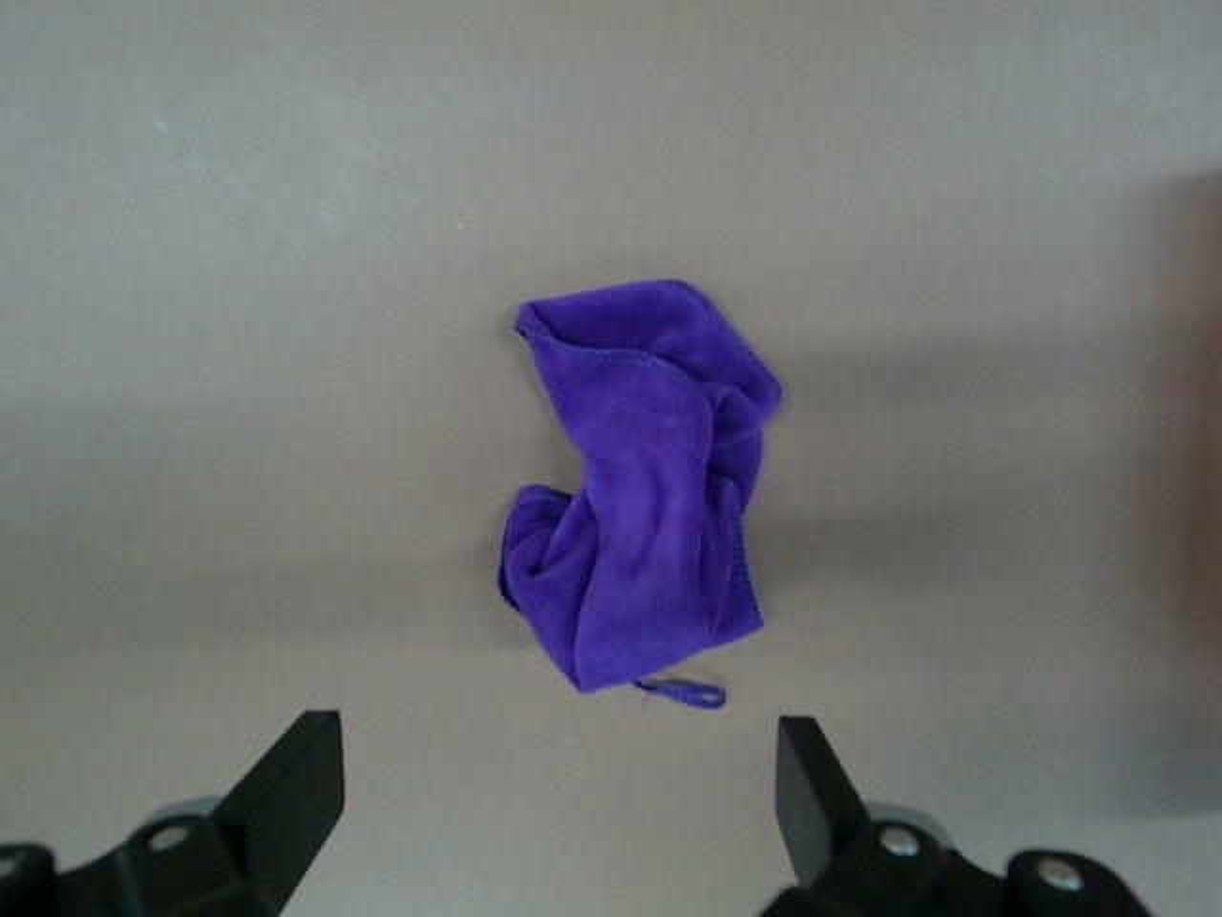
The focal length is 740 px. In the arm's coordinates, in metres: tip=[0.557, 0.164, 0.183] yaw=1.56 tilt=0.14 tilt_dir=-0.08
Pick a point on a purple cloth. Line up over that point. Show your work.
Purple cloth: at (625, 574)
Where the gripper would land: (590, 505)
Gap right in the picture ≈ 0.014 m
Gap up in the picture ≈ -0.020 m
Picture right, in the arm's axes = (cos(yaw), sin(yaw)) = (cos(1.56), sin(1.56)) = (0.011, 1.000)
Picture up, in the arm's axes = (-sin(yaw), cos(yaw)) = (-1.000, 0.011)
Move = gap right × picture right + gap up × picture up = 0.014 × (0.011, 1.000) + (-0.020) × (-1.000, 0.011) = (0.020, 0.014) m
New position = tip + move = (0.557, 0.164) + (0.020, 0.014) = (0.577, 0.178) m
Distance to move = √(0.020² + 0.014²) = 0.024 m
Lined up already (within 0.02 m)? 0.024 ≥ 0.02, so no
